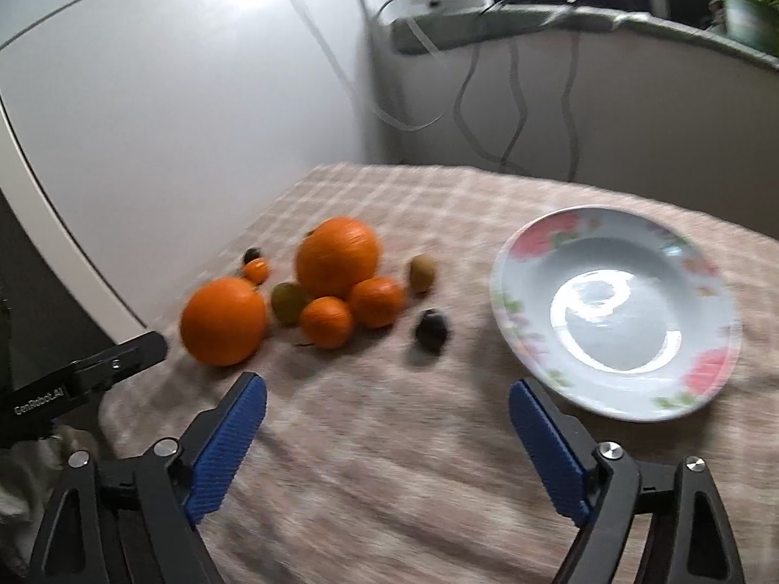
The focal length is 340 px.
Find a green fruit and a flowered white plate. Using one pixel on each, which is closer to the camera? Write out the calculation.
Green fruit: pixel (289, 300), depth ≈ 26.3 cm
Flowered white plate: pixel (617, 313), depth ≈ 19.3 cm
Depths: 19.3 < 26.3
Closer: flowered white plate
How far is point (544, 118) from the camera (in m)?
0.50
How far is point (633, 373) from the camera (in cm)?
15.9
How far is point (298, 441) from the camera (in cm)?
19.1
